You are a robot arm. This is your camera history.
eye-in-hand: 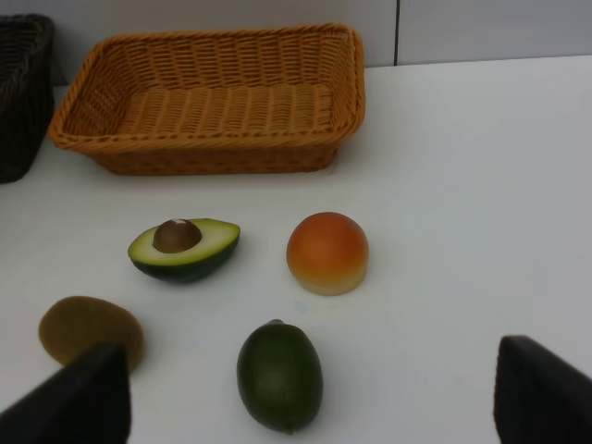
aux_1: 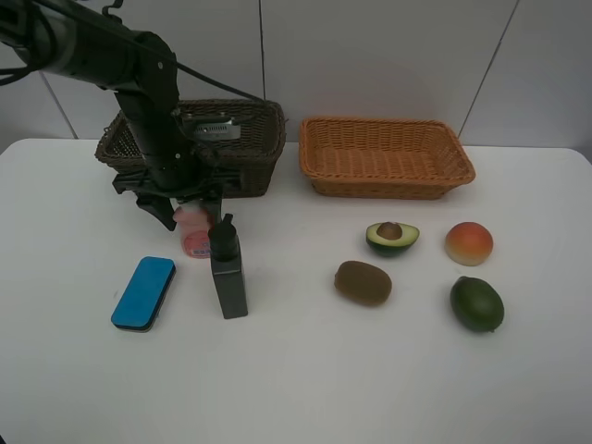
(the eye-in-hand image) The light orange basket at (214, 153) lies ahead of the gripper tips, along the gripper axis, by 16.2 in.
